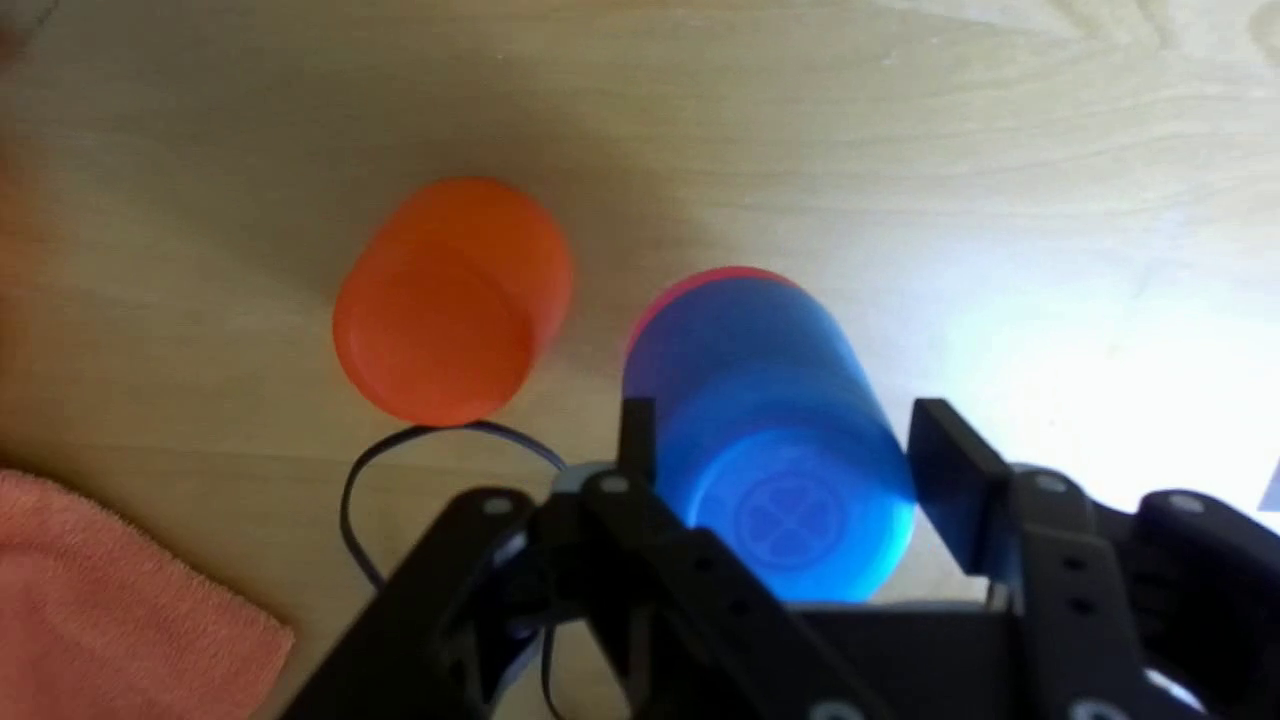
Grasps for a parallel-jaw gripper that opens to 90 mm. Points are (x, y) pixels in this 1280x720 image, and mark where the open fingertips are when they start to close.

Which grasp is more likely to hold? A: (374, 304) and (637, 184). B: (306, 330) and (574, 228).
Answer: B

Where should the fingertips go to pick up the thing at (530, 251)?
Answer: [[338, 225], [563, 362]]

